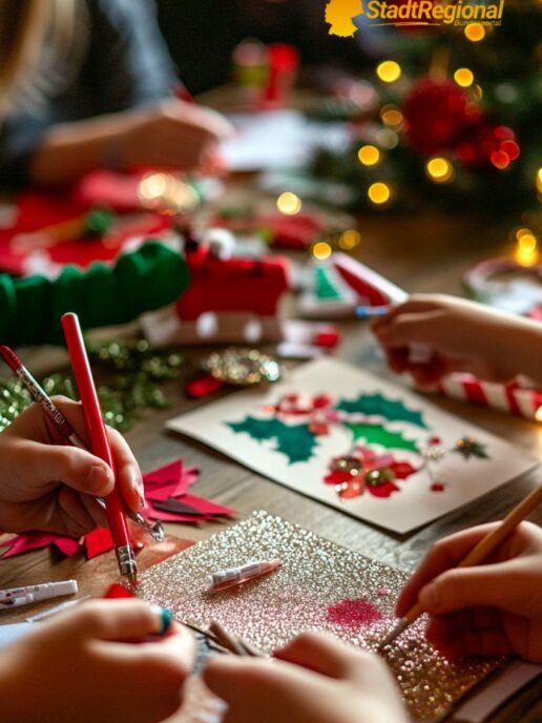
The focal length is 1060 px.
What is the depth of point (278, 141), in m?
1.702
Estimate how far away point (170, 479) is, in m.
0.883
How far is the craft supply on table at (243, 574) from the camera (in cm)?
74.1
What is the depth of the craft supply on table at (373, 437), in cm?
95.1
